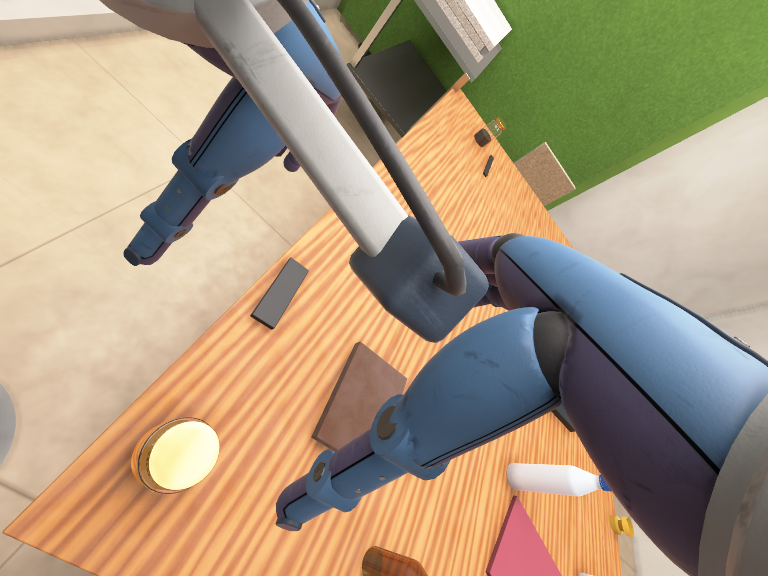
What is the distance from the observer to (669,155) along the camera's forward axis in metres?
2.942

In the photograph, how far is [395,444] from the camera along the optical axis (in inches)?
3.77

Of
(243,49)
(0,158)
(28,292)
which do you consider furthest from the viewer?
(0,158)

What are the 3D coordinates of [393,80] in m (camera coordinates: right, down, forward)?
(0.067, -1.455, 2.209)

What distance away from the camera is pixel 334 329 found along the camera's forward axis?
0.710 meters

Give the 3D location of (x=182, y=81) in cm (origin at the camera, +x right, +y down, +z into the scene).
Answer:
(-99.8, -102.2, 156.0)

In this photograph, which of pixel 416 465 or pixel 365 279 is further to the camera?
pixel 416 465

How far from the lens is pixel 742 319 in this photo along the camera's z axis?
11.560 ft

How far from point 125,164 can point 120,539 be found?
1.377 metres

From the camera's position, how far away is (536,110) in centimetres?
267.7

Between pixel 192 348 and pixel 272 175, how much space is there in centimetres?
142.0

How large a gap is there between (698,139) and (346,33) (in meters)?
3.264

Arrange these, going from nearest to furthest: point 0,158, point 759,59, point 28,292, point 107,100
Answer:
point 28,292
point 0,158
point 107,100
point 759,59

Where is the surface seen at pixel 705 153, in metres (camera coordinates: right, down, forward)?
(2.897, -1.212, 2.839)

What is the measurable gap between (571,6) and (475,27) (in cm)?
109.6

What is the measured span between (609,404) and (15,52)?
1.980 m

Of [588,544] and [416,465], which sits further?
[588,544]

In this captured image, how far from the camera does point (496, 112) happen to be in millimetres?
2796

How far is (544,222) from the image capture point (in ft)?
6.652

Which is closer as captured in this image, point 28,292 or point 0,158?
point 28,292

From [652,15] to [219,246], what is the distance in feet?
10.124

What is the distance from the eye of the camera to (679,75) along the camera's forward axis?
2.235 m

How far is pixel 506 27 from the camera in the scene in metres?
2.256
